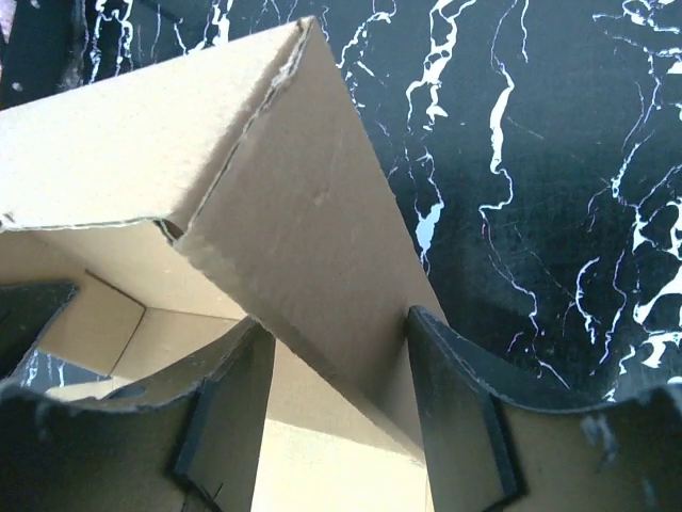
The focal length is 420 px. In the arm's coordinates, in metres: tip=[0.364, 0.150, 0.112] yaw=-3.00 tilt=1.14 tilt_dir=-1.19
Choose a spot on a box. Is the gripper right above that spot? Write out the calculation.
Box: pixel (207, 187)
Going straight down, the gripper lands at: (423, 327)
Gap right in the picture ≈ 0.020 m, after correcting for the viewing angle (in raw pixels, the point is left of the landing spot)
Gap up in the picture ≈ 0.014 m
Picture right, in the arm's axes = (cos(yaw), sin(yaw)) = (cos(-3.00), sin(-3.00)) = (-0.990, -0.141)
Picture up, in the arm's axes = (-sin(yaw), cos(yaw)) = (0.141, -0.990)
Move = gap right × picture right + gap up × picture up = 0.020 × (-0.990, -0.141) + 0.014 × (0.141, -0.990) = (-0.018, -0.017) m
Goal = tip + move = (0.364, 0.150) + (-0.018, -0.017) = (0.346, 0.133) m
Distance to move = √((-0.018)² + (-0.017)²) = 0.025 m
Lined up (within 0.02 m)? 0.025 ≥ 0.02, so no
